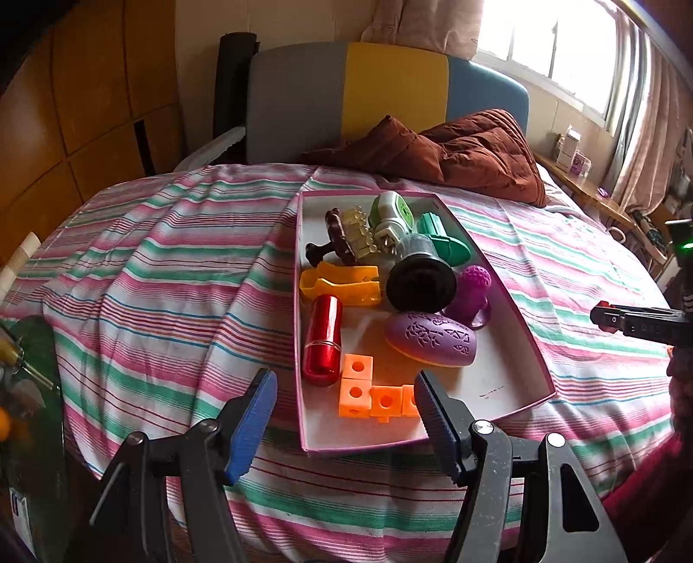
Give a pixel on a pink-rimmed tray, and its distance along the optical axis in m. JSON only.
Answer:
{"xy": [508, 343], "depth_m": 0.208}

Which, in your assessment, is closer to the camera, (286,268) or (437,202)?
(286,268)

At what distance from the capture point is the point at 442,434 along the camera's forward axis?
0.255 feet

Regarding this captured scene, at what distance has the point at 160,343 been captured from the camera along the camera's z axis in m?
0.201

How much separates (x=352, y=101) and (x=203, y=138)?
820 millimetres

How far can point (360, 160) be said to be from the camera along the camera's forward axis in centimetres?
41.8

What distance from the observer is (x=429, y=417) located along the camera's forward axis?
9.2 cm

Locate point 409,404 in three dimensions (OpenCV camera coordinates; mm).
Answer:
(41, 64, 155)

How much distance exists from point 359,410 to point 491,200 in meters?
0.466

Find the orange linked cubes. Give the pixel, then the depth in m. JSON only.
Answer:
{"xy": [368, 394], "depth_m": 0.158}

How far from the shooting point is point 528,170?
439mm

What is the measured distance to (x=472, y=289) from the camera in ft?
0.679

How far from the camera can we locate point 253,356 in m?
0.198

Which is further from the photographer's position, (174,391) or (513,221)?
(513,221)

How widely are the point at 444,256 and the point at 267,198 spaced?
0.263 meters

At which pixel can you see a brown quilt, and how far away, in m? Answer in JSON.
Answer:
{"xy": [455, 152], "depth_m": 0.445}

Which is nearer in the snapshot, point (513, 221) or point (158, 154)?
point (513, 221)

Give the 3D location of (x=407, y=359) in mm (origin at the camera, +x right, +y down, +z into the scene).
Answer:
(49, 44, 200)

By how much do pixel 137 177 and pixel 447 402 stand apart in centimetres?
130.0

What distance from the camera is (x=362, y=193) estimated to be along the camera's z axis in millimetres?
327

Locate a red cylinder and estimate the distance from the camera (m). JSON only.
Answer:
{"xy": [323, 340], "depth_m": 0.181}
